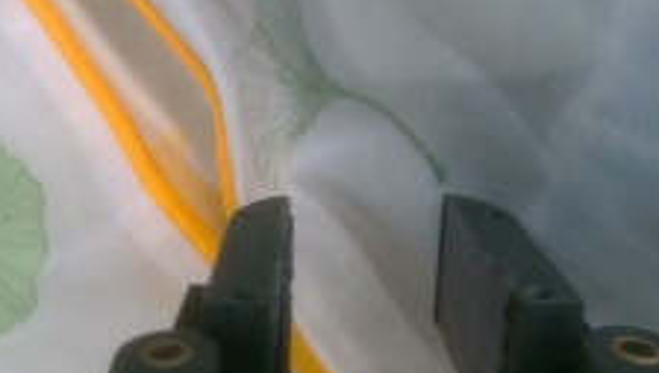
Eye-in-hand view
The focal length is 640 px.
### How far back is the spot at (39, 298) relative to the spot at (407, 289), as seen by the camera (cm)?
4.0 cm

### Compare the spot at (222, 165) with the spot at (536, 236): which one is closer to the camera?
The spot at (536, 236)

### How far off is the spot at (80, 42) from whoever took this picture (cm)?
16.9 cm

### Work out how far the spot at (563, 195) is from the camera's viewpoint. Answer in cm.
9.0 cm

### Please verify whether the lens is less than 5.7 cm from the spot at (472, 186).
No

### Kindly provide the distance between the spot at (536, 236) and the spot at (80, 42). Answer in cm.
13.0 cm

